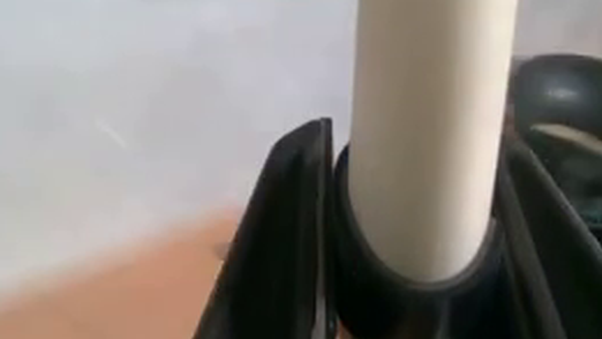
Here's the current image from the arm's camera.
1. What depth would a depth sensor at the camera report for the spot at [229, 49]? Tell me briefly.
That's 84.7 cm.
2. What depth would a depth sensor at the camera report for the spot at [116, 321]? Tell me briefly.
That's 76.0 cm.
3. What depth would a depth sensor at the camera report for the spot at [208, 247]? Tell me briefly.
That's 91.2 cm.
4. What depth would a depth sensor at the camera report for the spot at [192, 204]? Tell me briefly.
That's 92.1 cm.
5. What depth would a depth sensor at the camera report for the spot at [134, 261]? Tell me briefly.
That's 85.4 cm.
